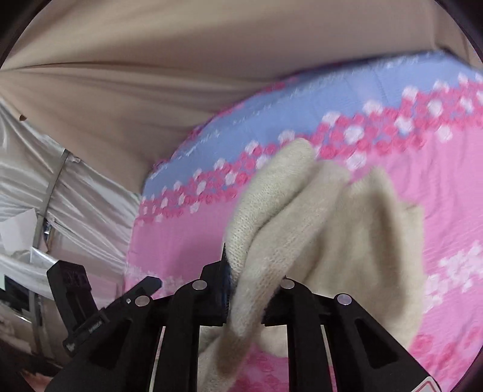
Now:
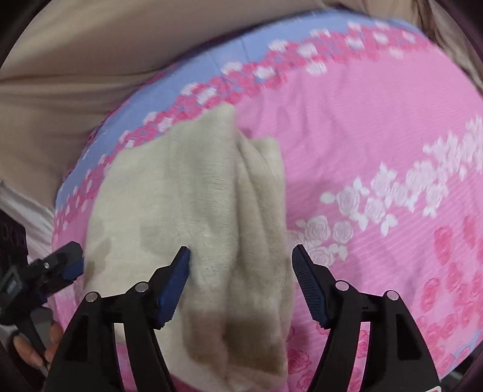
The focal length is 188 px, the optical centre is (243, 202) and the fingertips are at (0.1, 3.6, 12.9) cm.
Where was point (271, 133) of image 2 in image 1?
[416, 198]
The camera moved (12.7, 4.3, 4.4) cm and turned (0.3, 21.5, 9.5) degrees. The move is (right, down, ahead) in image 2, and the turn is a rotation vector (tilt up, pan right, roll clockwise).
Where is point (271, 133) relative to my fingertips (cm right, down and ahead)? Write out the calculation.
Match in image 1: (416, 198)
Lens distortion: too large to triangulate
Estimated depth ≈ 21.3 cm
Right of the camera ≈ 3.5 cm
Down from the camera ≈ -8.3 cm
Offset = (right, down, depth) - fingertips = (3.5, -8.3, 21.3) - (0.1, 3.6, 12.9) = (3.4, -11.9, 8.4) cm
Between the fingers? no
